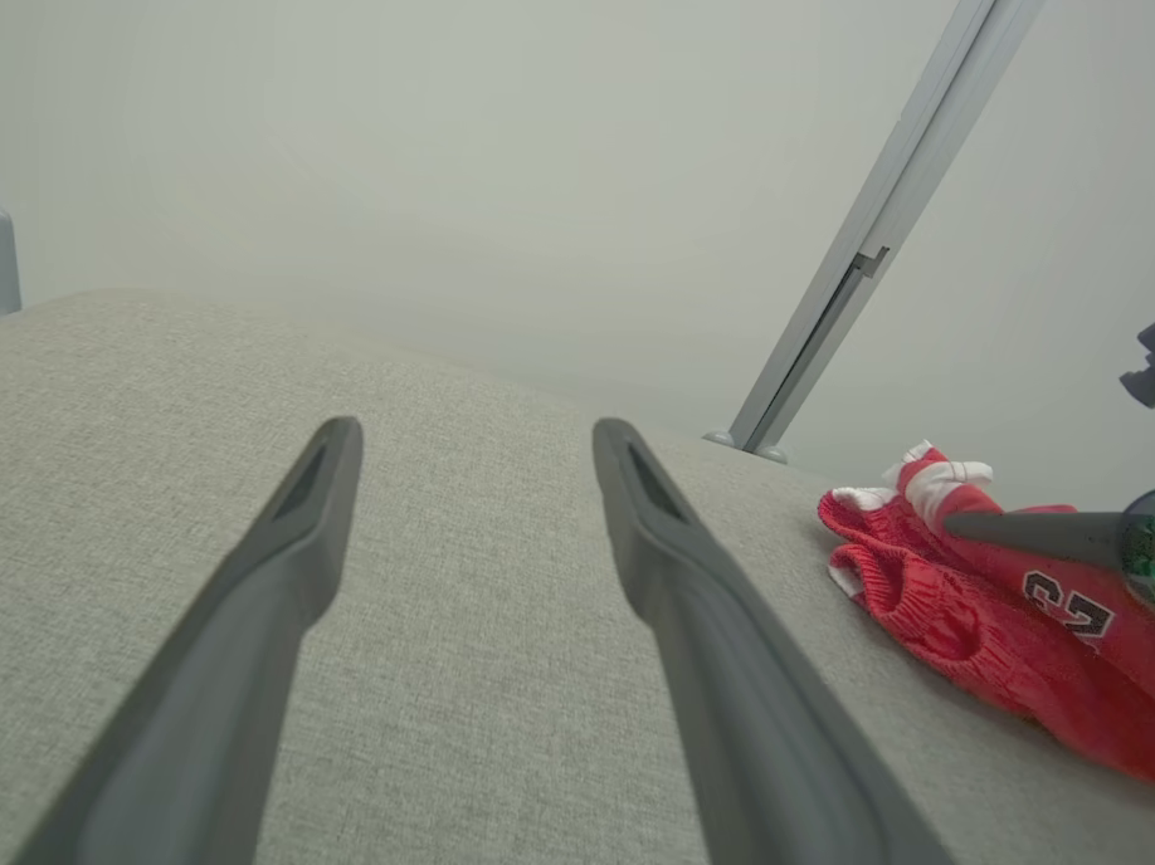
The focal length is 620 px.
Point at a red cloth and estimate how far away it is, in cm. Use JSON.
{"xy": [1027, 624], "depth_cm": 26.7}
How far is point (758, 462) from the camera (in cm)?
45.7
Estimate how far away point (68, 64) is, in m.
0.69
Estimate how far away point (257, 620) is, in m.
0.07
